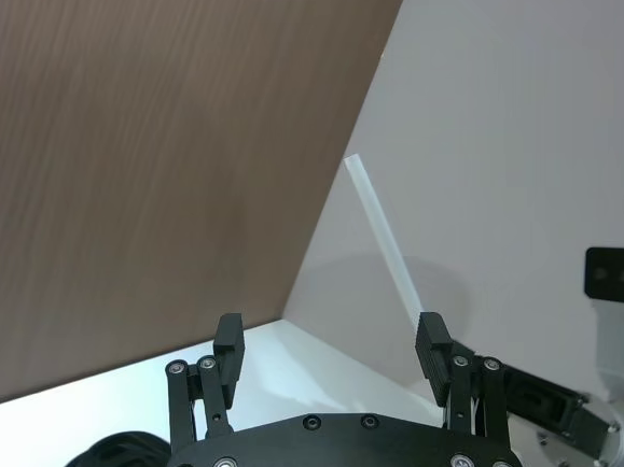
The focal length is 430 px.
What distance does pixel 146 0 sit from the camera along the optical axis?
0.368 m

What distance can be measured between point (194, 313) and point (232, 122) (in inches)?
11.13

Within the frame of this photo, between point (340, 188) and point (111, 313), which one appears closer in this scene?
point (111, 313)

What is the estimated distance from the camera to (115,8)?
0.348 meters

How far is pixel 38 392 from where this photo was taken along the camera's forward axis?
17.16 inches

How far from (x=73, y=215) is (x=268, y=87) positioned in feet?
0.959

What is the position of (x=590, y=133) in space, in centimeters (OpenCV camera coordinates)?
(43.7, -15.7, 65.8)

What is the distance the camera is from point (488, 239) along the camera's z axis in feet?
2.379

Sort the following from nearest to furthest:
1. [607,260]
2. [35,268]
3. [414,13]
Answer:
[607,260] < [35,268] < [414,13]

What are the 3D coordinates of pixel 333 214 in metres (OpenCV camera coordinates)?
(0.043, -0.037, 0.845)

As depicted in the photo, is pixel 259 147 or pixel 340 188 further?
pixel 340 188

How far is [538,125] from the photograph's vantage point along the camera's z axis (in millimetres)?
690

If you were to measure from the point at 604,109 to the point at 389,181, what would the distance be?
35.3cm

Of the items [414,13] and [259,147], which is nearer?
[259,147]

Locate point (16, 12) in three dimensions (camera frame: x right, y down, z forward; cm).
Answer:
(-20.3, -15.2, 29.3)

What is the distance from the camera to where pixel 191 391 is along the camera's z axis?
0.503 ft

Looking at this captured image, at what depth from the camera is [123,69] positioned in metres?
0.375

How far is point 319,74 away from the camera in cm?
64.8

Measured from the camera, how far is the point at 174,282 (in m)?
0.554

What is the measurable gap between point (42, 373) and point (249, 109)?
1.240ft

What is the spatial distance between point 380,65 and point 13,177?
2.138 feet

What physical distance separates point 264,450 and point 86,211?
0.359 m

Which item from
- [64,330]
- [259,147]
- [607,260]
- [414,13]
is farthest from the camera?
[414,13]
